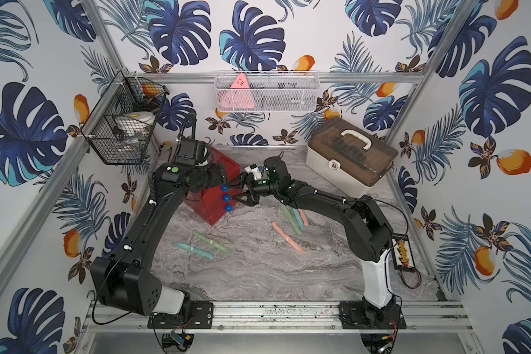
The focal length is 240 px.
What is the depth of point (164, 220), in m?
0.492
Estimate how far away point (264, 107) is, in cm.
92.3
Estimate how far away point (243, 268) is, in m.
0.857
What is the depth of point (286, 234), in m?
0.937
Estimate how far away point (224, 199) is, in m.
0.901
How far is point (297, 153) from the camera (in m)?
1.220
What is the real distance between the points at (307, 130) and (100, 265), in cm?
101.7
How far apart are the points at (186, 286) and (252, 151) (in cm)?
68.8
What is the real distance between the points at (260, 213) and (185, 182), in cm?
51.3
